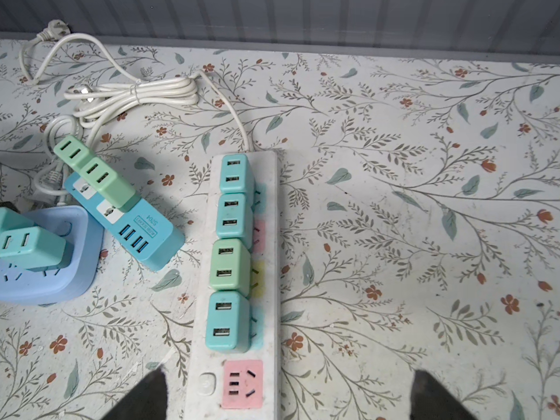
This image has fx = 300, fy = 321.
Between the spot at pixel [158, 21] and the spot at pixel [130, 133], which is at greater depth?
The spot at pixel [158, 21]

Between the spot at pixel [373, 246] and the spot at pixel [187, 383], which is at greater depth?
The spot at pixel [373, 246]

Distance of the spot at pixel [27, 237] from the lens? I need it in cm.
29.5 centimeters

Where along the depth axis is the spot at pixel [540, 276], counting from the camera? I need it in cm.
28.1 centimeters

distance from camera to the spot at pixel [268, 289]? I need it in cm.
27.9 centimeters

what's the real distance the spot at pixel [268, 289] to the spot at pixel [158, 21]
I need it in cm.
49.4 centimeters

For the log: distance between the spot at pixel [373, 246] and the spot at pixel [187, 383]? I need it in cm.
21.6 centimeters

